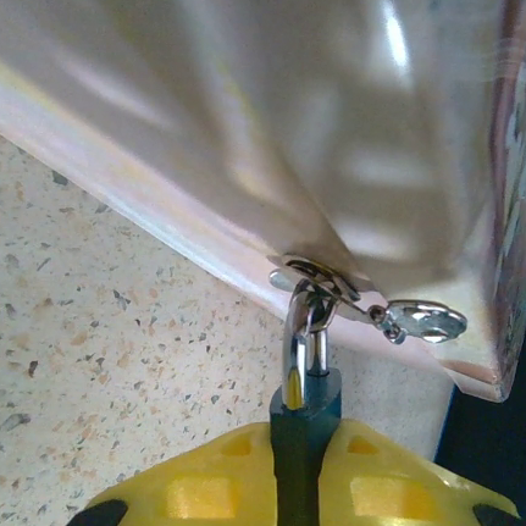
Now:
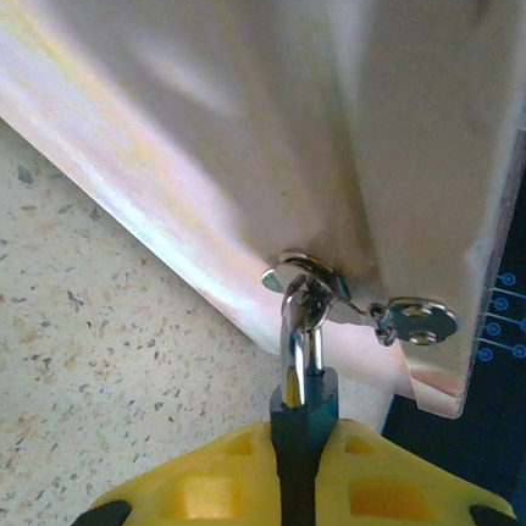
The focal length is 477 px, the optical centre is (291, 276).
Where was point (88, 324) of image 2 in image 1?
[137, 321]
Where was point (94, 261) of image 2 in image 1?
[137, 258]
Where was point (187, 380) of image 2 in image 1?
[241, 371]
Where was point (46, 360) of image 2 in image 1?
[99, 360]
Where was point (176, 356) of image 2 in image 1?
[228, 349]
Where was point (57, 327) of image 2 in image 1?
[107, 327]
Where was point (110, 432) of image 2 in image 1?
[169, 427]
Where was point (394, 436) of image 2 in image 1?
[461, 416]
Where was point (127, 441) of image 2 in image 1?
[187, 435]
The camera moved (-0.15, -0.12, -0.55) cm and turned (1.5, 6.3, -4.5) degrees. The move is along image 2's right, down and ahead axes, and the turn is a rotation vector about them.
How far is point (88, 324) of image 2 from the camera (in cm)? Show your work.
In image 1: (137, 321)
Lens distortion: small
Without the rotation = (137, 321) rotated by (-1.5, -6.3, 4.5) degrees = (72, 321)
Parallax in x = 72 - 88 = -16 px
Pixels from centre = 72 - 291 = -219 px
Depth = (focal length * move right - pixels from centre * move ahead) / parallax = (477 * (-0.15) - (-219) * (-0.55)) / (-16) = (-71.55 - 120.45) / (-16) = -192 / (-16) = 12.0 cm
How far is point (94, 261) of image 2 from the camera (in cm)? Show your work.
In image 1: (137, 258)
Lens distortion: small
Without the rotation = (137, 258) rotated by (-1.5, -6.3, 4.5) degrees = (78, 255)
Parallax in x = 78 - 94 = -16 px
Pixels from centre = 78 - 291 = -213 px
Depth = (focal length * move right - pixels from centre * move ahead) / parallax = (477 * (-0.15) - (-213) * (-0.55)) / (-16) = (-71.55 - 117.15) / (-16) = -188.7 / (-16) = 11.8 cm
